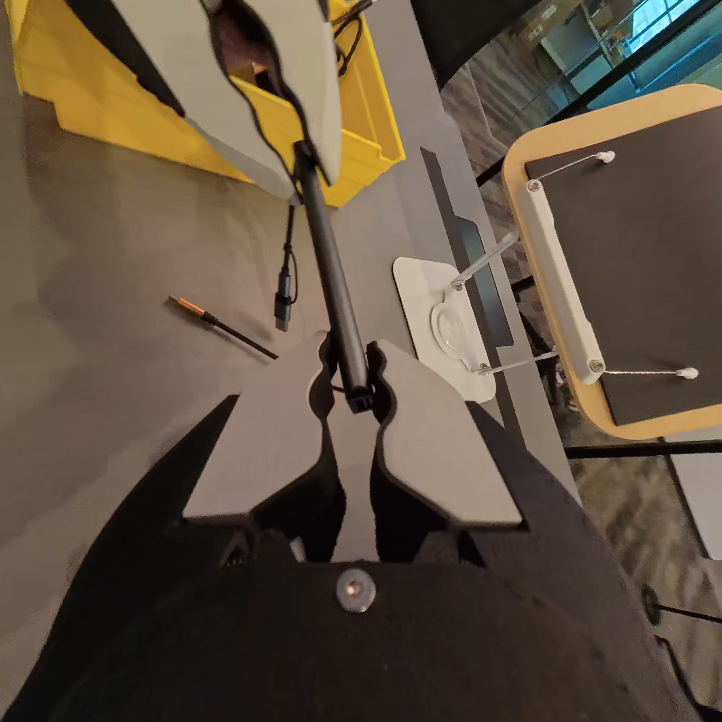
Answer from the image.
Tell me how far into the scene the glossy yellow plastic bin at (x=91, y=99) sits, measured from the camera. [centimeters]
23 cm
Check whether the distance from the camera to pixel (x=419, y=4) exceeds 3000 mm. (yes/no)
no
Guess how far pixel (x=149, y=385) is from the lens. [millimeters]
233 mm
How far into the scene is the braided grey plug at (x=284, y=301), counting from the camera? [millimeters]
274 mm
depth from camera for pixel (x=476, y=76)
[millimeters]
3198 mm
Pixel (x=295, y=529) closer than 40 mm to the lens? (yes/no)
no
